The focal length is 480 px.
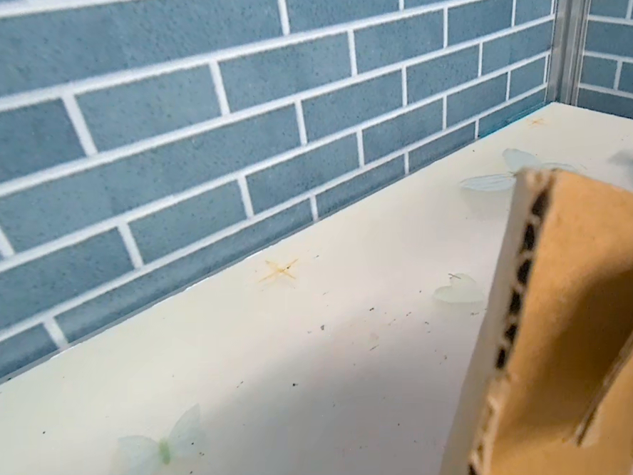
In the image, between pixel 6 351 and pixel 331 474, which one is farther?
pixel 6 351

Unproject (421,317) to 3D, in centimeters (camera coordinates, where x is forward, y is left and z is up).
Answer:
(30.8, -7.1, -5.1)

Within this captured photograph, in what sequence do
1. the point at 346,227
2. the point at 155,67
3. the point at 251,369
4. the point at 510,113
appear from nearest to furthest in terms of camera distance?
1. the point at 251,369
2. the point at 155,67
3. the point at 346,227
4. the point at 510,113

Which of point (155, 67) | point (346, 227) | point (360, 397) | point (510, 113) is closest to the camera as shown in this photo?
point (360, 397)

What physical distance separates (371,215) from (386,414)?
0.670 feet

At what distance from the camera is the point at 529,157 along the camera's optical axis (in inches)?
18.79

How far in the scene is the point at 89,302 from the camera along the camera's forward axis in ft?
1.262

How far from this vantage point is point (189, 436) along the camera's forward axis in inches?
10.60

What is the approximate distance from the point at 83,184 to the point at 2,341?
108mm

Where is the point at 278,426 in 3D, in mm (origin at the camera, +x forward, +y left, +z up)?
(261, 18, -95)

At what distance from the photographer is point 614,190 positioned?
0.081 meters

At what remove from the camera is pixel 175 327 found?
345 millimetres

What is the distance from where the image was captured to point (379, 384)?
0.270 meters

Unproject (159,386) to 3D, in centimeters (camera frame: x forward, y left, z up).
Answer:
(30.3, 8.6, -8.3)

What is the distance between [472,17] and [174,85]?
0.330m

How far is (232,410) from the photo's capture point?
0.278m

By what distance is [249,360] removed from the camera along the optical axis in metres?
0.307

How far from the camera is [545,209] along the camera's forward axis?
7.5 cm

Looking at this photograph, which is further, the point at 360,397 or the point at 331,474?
the point at 360,397

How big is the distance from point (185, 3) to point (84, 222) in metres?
0.150

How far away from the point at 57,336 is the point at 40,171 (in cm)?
11.0

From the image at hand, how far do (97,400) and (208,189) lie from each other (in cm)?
16.4

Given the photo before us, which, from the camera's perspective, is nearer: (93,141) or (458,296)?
(458,296)
